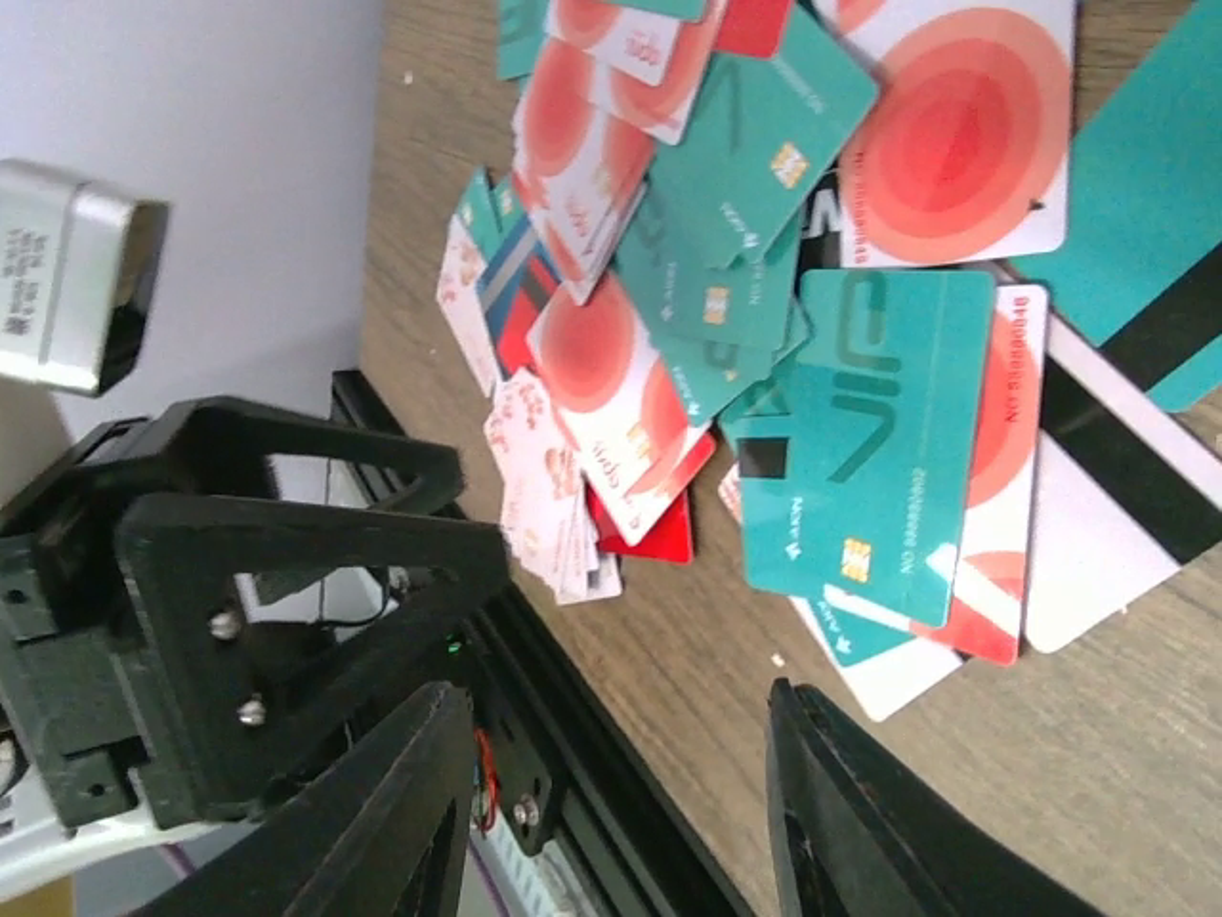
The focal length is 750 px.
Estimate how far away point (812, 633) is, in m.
0.221
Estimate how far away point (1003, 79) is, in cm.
15.6
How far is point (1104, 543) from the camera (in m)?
0.152
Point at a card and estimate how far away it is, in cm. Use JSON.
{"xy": [957, 163], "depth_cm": 16.6}
